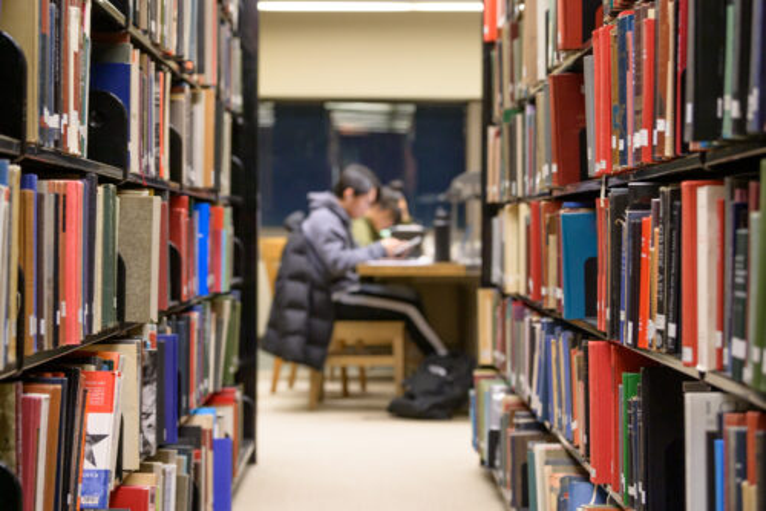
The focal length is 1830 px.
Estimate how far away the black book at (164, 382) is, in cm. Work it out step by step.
Edges: (164, 334), (164, 444)
True span ≈ 23.8 cm
Span in pixels = 444 - 334 = 110 px
Depth = focal length × true span / span in pixels = 1830 × 23.8 / 110 = 395.9 cm
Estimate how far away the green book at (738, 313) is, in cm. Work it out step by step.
Edges: (740, 227), (737, 379)
True span ≈ 24.0 cm
Span in pixels = √((740 - 737)² + (379 - 227)²) = 152 px
Depth = focal length × true span / span in pixels = 1830 × 24.0 / 152 = 288.9 cm
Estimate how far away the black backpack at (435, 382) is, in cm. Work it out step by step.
Edges: (388, 405), (466, 404)
True span ≈ 27.8 cm
Span in pixels = √((466 - 388)² + (405 - 404)²) = 78 px
Depth = focal length × true span / span in pixels = 1830 × 27.8 / 78 = 652.2 cm
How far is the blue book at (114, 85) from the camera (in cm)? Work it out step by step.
Edges: (127, 63), (127, 112)
True span ≈ 10.0 cm
Span in pixels = 112 - 63 = 49 px
Depth = focal length × true span / span in pixels = 1830 × 10.0 / 49 = 373.5 cm
